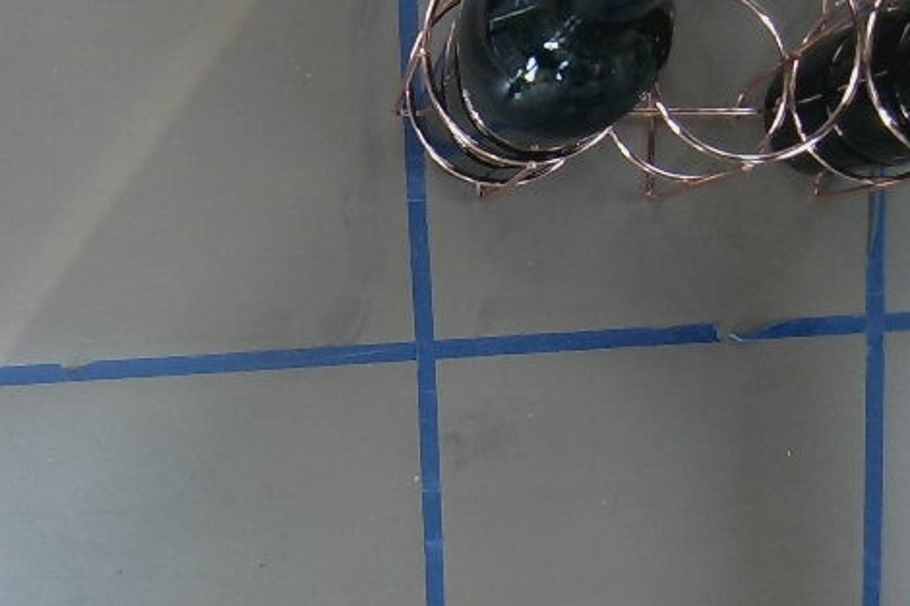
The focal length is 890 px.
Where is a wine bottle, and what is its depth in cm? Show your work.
Location: (562, 43)
Edges: (457, 60), (665, 60)
Span in pixels = 665 − 457 = 208 px
True span ≈ 6.8 cm
Distance = focal length × true span ÷ span in pixels = 890 × 6.8 ÷ 208 = 29.1 cm
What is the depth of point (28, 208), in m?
0.46
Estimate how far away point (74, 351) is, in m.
0.46
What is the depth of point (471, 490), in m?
0.48
